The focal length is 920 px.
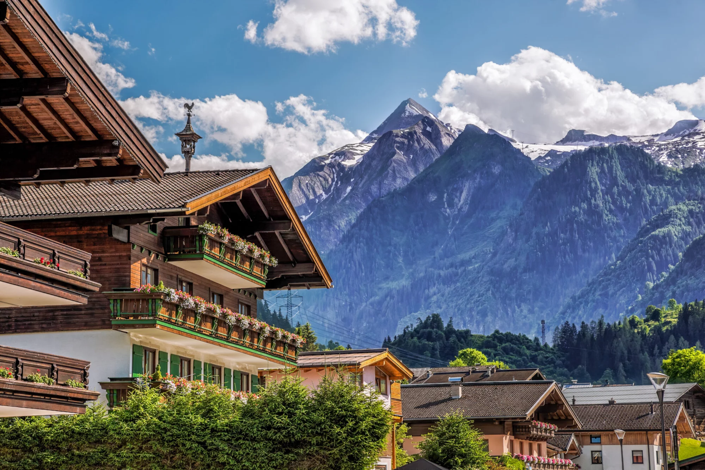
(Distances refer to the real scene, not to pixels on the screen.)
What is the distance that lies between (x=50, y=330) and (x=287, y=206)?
11.3m

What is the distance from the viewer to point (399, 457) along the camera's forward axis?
48.7 metres

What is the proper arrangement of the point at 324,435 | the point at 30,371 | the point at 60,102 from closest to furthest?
the point at 60,102, the point at 30,371, the point at 324,435

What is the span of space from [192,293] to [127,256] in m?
5.49

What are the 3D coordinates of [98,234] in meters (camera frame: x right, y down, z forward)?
(-8.21, -0.02, 29.58)

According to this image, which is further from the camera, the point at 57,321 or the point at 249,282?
the point at 249,282

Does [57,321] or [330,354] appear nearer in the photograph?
[57,321]

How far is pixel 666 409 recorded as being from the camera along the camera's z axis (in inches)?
2926

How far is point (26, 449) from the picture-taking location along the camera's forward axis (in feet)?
90.1

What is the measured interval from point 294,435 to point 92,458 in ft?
19.9

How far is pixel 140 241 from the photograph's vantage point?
3048 centimetres

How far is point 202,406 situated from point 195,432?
3.43ft

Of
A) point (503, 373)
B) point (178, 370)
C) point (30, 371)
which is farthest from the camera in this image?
point (503, 373)

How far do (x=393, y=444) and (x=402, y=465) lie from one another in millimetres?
1096

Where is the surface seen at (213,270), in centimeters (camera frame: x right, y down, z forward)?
(-519, 131, 3412)

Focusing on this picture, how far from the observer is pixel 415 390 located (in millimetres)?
64312

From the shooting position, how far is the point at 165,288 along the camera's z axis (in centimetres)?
2934

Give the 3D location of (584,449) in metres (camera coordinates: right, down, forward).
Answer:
(19.42, 17.90, 76.50)

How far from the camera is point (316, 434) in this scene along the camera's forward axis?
28.0 metres

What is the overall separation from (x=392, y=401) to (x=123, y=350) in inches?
903

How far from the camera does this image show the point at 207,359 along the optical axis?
117 ft

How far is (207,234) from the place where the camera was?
32.3 metres

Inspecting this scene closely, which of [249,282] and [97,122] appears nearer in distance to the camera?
[97,122]
